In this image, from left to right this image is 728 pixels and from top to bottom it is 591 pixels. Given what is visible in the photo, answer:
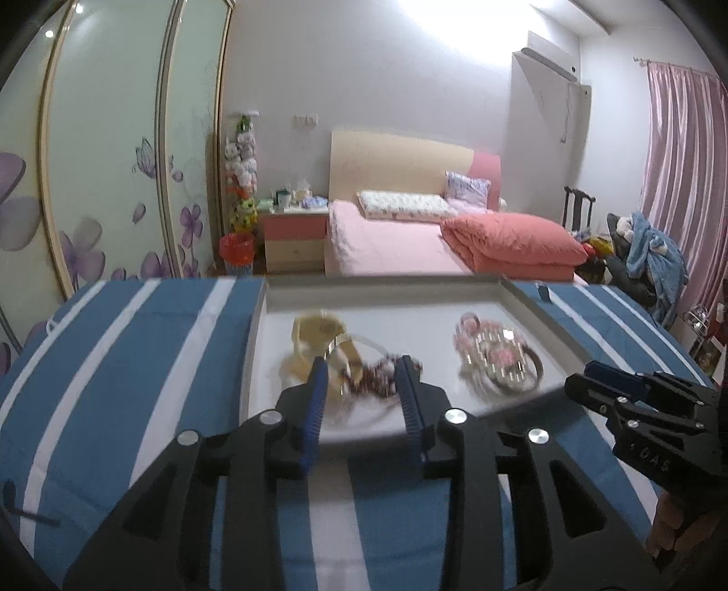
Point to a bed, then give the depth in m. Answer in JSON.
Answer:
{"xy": [410, 241], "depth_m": 1.464}

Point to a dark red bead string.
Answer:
(378, 382)

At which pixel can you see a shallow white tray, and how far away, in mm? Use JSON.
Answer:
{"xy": [269, 318], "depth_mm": 293}

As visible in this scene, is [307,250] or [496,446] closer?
[496,446]

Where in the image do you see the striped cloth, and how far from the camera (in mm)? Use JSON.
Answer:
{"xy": [137, 355], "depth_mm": 215}

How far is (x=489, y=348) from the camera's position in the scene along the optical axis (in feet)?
0.821

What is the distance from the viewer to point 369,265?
1.178m

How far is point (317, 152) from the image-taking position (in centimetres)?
190.3

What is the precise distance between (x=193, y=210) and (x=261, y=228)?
1.824ft

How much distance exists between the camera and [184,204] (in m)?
1.335

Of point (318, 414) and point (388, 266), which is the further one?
point (388, 266)

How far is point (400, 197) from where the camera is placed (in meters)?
1.932

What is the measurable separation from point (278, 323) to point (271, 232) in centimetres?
169.1

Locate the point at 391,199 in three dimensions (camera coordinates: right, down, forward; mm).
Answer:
(200, -680, 1870)

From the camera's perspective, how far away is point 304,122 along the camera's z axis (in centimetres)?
176.6

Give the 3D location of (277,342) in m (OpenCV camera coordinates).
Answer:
(-0.084, 0.045, 0.263)

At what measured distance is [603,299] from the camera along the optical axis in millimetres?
424

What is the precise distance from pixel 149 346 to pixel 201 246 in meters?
1.707

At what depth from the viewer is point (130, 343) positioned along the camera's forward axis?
227 millimetres

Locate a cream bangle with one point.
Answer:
(319, 330)

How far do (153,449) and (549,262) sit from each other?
1.497 metres

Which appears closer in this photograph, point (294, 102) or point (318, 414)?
point (318, 414)
